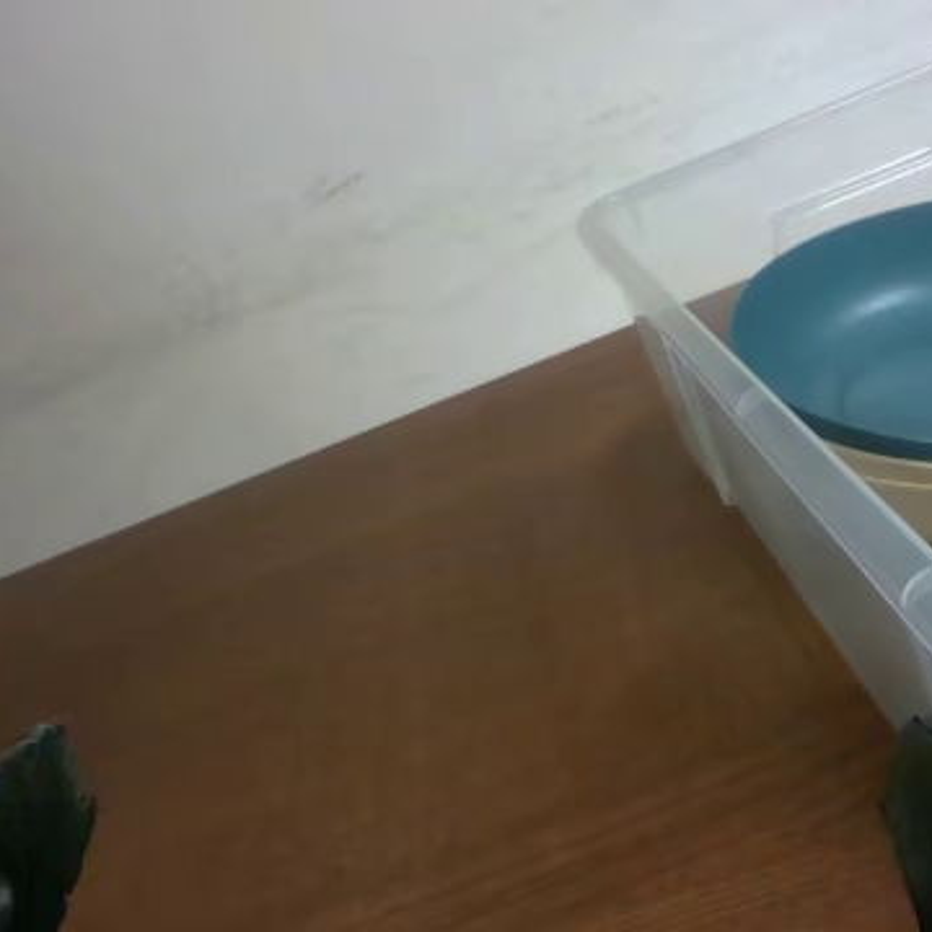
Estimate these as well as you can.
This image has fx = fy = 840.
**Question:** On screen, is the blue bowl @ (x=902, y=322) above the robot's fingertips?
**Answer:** yes

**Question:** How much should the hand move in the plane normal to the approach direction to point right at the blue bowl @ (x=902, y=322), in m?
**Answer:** 0.195 meters to the right, 0.042 meters down

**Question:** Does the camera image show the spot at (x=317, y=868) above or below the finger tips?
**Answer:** below

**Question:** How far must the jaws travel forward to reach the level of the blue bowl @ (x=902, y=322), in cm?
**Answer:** 32.1 centimeters

